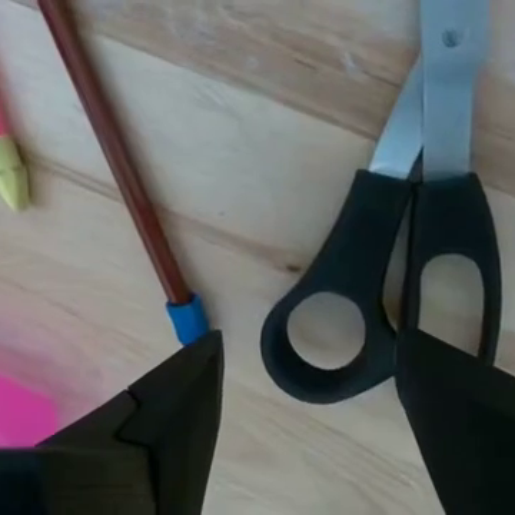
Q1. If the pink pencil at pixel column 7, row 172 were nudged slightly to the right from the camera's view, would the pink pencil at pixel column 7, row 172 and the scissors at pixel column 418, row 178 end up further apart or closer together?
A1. Closer together

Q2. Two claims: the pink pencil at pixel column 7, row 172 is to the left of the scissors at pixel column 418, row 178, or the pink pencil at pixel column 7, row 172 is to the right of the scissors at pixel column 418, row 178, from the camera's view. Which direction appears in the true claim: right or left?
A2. Left

